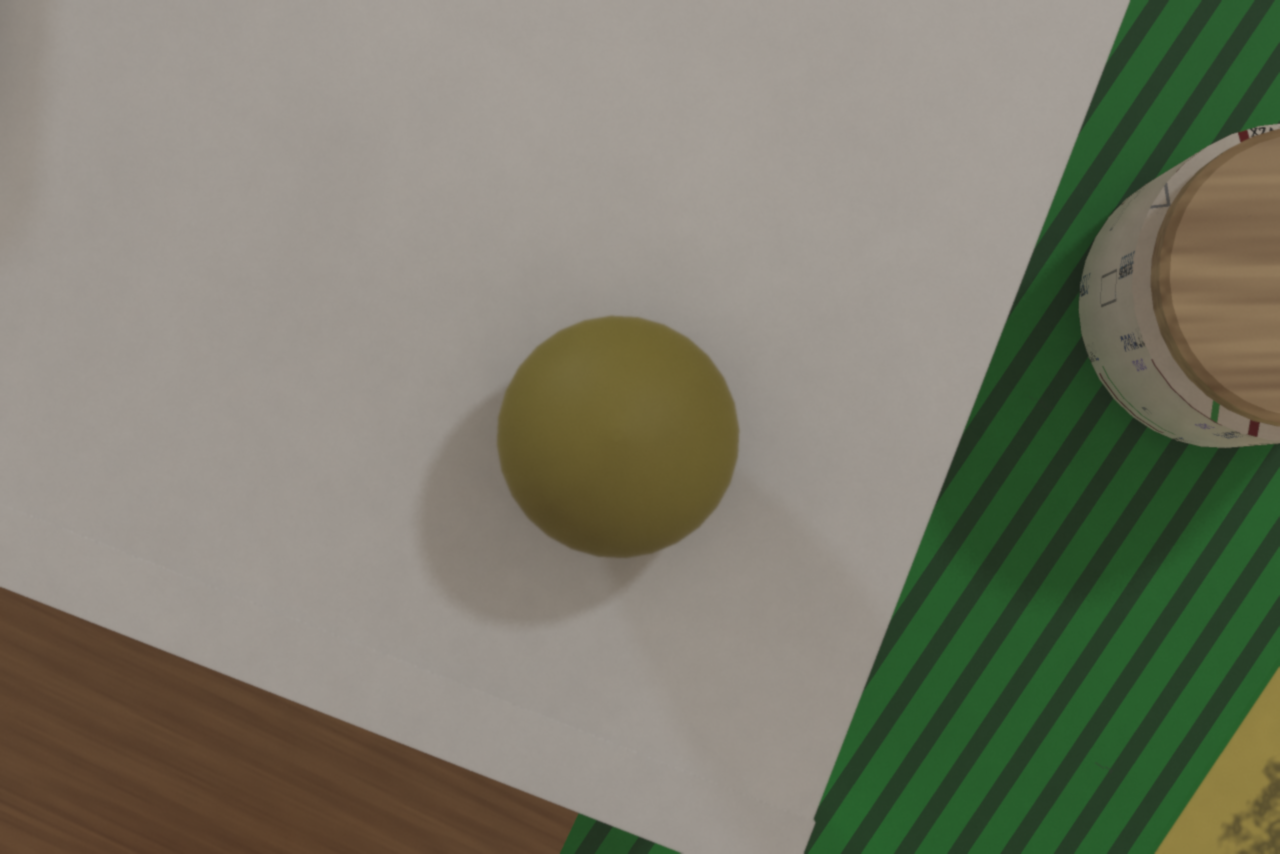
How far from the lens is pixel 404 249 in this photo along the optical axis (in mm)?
480

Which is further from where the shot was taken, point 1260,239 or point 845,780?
point 845,780

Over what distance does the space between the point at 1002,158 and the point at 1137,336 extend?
0.184 meters

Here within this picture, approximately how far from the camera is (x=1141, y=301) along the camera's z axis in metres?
0.648

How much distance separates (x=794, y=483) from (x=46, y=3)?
0.501 ft

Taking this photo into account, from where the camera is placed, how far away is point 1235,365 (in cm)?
63.0

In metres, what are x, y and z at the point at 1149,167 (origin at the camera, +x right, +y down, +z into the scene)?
(0.134, -0.068, 0.735)

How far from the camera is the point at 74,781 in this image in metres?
0.731

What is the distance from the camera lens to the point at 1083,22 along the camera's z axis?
1.580 ft

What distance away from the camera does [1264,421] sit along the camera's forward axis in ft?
2.089

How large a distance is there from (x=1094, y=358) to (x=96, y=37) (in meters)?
0.323

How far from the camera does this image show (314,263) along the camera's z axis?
48.0cm

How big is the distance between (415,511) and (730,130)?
8.5 cm

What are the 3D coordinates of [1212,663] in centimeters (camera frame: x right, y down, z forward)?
(15.0, 6.2, 73.2)

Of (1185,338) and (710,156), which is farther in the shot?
(1185,338)

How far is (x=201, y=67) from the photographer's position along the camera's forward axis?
0.481 metres

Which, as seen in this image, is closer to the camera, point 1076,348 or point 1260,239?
point 1260,239
